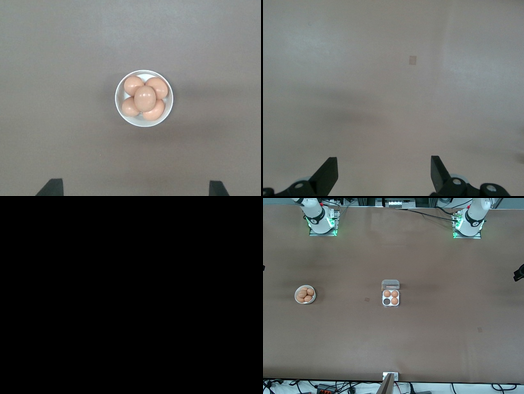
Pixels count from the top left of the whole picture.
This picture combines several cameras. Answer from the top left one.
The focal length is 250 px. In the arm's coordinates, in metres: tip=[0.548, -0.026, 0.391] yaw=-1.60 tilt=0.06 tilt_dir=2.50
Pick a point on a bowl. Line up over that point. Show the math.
Bowl: pixel (124, 114)
Going straight down, the gripper lands at: (153, 99)
Offset right in the image ≈ -0.060 m
Offset up in the image ≈ -0.036 m
Image right, in the arm's axes = (cos(yaw), sin(yaw)) = (cos(-1.60), sin(-1.60)) = (-0.029, -1.000)
Image up, in the arm's axes = (-sin(yaw), cos(yaw)) = (1.000, -0.029)
Move = offset right × image right + offset up × image up = -0.060 × (-0.029, -1.000) + (-0.036) × (1.000, -0.029) = (-0.034, 0.061) m
New position = tip + move = (0.548, -0.026) + (-0.034, 0.061) = (0.514, 0.035) m
Length of the move = √((-0.034)² + 0.061²) = 0.070 m
Lined up before moving (within 0.02 m)? 0.070 ≥ 0.02, so no
